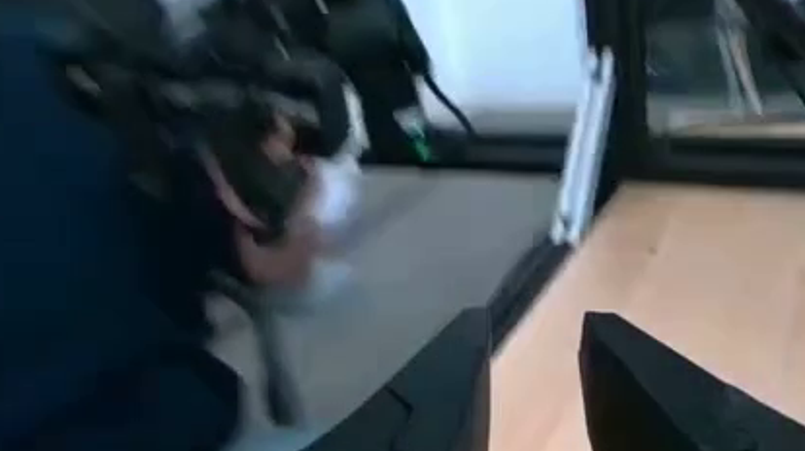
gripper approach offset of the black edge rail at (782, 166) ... 35.7 cm
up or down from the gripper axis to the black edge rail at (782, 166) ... down
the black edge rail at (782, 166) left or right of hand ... right
